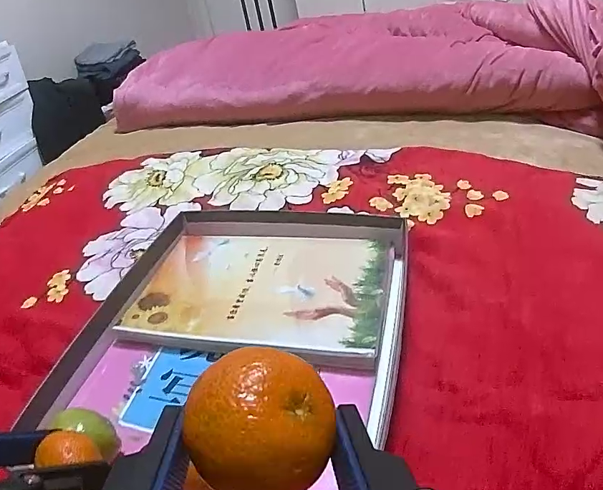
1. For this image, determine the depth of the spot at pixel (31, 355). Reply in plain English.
I'd say 32.8 cm.
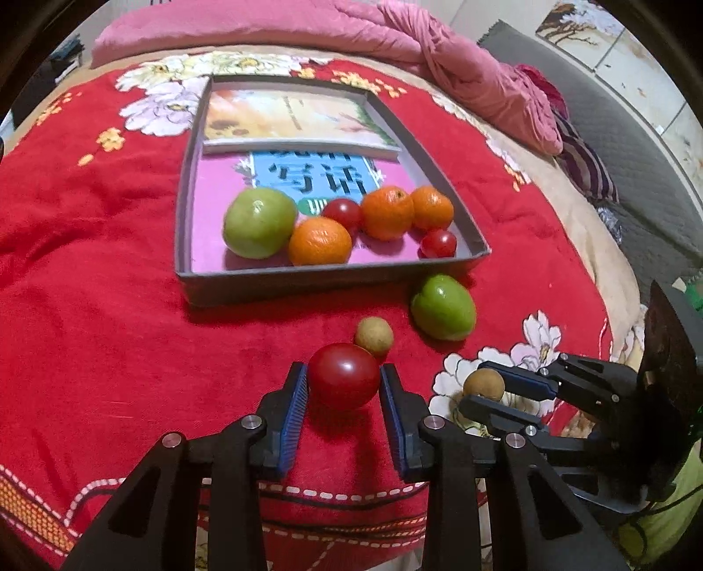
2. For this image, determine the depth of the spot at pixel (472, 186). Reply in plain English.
I'd say 30.1 cm.
